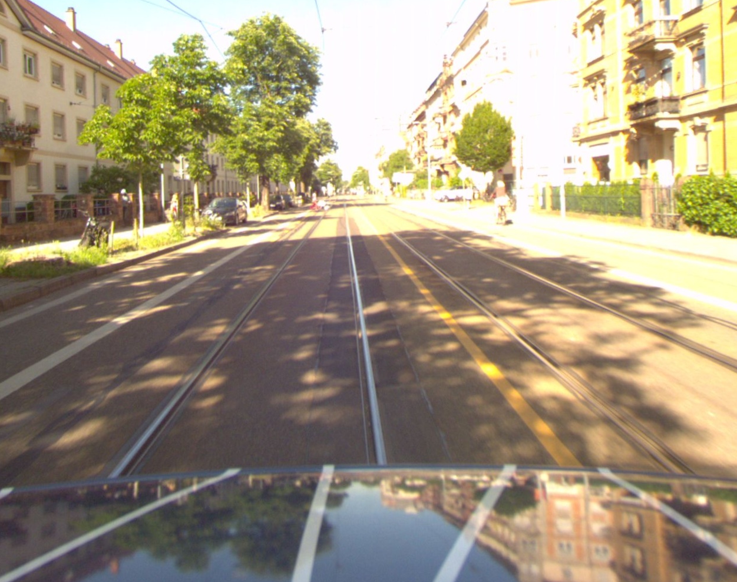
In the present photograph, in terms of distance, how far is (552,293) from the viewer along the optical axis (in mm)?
8564

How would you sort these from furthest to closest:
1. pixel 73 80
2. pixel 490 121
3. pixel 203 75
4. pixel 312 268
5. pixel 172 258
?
pixel 490 121 > pixel 73 80 > pixel 203 75 > pixel 172 258 > pixel 312 268

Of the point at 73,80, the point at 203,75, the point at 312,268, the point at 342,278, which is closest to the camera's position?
the point at 342,278

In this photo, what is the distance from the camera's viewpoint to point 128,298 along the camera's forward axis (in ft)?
29.5

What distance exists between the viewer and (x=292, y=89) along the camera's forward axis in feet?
139

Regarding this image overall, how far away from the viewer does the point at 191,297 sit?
29.1 ft

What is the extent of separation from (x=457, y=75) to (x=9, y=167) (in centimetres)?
5806

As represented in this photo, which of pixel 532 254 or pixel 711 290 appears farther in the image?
pixel 532 254

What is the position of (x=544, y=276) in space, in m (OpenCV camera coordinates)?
(3.09, -0.32, 9.92)

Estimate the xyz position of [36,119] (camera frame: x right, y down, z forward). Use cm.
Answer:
(-1785, -909, 2641)

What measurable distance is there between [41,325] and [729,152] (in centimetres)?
2488

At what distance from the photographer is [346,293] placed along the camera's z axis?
8.80 metres

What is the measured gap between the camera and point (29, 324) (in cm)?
755

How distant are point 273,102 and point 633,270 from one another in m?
33.0

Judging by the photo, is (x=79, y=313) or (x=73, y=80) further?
(x=73, y=80)

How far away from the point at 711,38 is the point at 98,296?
2562 cm

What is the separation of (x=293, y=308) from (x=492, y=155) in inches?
1683

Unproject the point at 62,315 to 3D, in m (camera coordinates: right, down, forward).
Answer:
(-4.69, 0.36, 8.04)

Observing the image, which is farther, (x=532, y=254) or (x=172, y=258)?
(x=172, y=258)

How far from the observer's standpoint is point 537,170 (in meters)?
52.5

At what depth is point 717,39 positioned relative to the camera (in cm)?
2208

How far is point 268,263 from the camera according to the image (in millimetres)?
12702

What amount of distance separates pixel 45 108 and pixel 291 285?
25.7 metres
